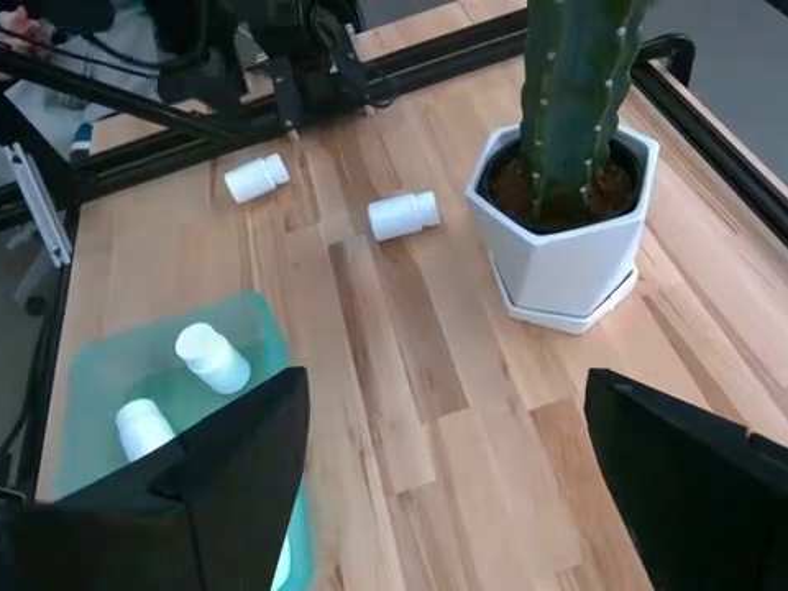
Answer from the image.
Question: Which lateral direction should the pot at (x=565, y=271) be displaced in so that it is horizontally centred in the frame, the camera remaining stationary?
Answer: left

Question: Does the cactus at (x=583, y=35) sit right of your fingertips?
Answer: yes

Question: In the photo, which way is away from the cactus at (x=583, y=35) for the gripper, vertically speaking?
Answer: down

Question: To bring the cactus at (x=583, y=35) over to the pot at (x=565, y=271), does the robot need to move it down or up in the image?
Answer: down

Question: Would a 10cm advance of the gripper leave its fingertips short of the spot where they're even with the cactus at (x=583, y=35)?
Answer: yes

